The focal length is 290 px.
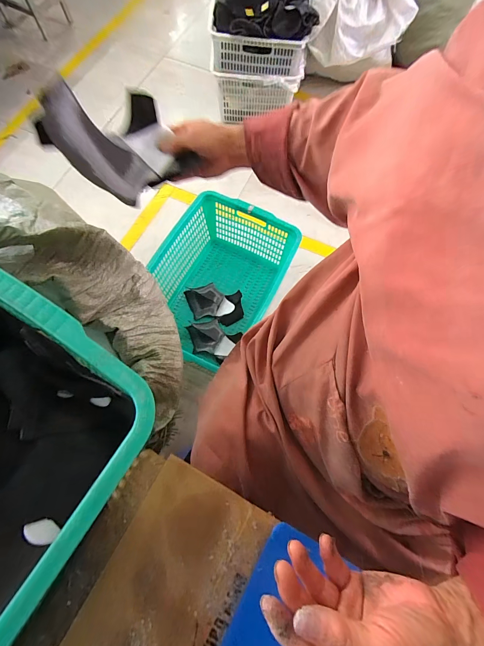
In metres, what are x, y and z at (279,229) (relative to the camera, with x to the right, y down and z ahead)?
(0.130, -0.322, 1.005)

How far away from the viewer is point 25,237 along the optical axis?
0.466 metres

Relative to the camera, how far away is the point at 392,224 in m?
0.209

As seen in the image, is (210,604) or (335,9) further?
(335,9)

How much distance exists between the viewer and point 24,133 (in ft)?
4.560

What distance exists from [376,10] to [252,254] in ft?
3.608

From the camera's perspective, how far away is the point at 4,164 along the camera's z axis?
1.466 meters

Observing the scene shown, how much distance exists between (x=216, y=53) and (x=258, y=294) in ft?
3.188

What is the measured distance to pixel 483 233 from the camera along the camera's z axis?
160mm

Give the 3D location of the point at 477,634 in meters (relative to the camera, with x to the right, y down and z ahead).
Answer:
(0.170, 0.225, 0.211)

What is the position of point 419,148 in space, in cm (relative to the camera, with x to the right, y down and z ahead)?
(12.0, -11.7, 19.6)

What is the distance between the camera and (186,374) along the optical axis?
1.072 metres

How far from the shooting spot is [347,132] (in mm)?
312

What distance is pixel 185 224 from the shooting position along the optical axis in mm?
1023

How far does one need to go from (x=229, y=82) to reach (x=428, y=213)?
1.437 metres

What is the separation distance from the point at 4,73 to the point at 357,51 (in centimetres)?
182.7

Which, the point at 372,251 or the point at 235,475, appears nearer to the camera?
the point at 372,251

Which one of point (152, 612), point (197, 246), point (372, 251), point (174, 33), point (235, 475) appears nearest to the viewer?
point (372, 251)

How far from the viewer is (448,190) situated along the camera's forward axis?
0.568 feet

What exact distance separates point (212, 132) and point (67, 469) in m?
0.508

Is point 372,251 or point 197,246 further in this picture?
point 197,246

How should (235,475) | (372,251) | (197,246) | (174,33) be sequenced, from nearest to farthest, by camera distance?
(372,251)
(235,475)
(197,246)
(174,33)

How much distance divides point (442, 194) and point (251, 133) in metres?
0.302
